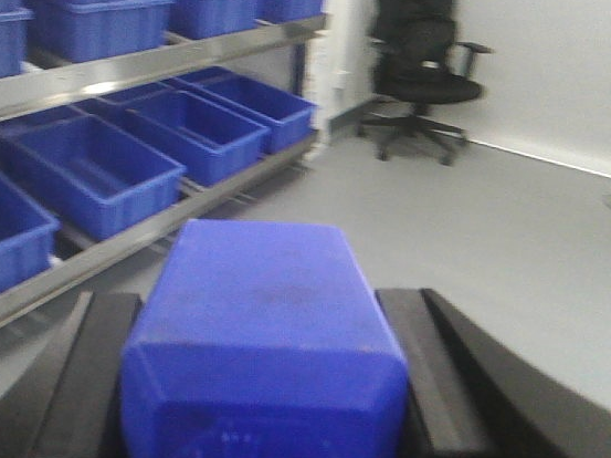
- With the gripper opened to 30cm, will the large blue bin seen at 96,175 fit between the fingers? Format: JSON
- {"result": false}
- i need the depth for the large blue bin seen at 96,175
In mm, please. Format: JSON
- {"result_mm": 1879}
